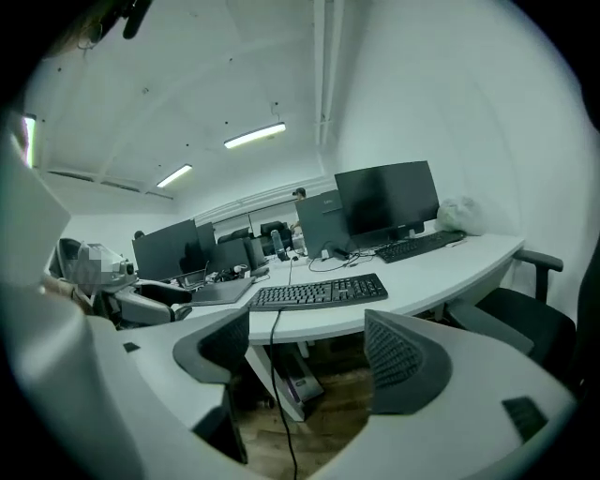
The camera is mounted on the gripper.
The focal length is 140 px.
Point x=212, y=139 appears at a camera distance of 98.1 inches.
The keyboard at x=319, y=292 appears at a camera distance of 16.7 inches.
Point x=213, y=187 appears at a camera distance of 132.4 inches.
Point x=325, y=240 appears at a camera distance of 33.6 inches.
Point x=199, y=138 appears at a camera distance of 92.6 inches.
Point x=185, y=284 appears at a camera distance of 38.1 inches.
